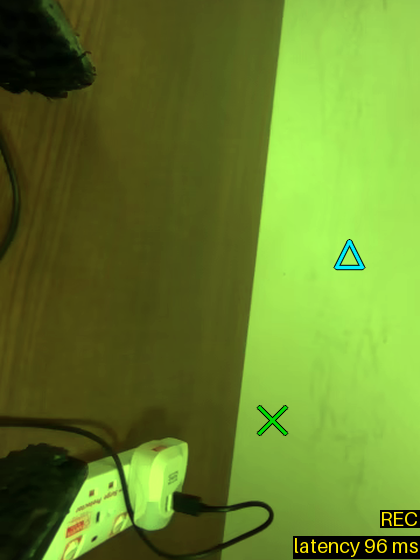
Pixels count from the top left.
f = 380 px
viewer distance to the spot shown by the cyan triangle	56 centimetres
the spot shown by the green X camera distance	58 centimetres
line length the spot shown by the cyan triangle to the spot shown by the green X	28 centimetres
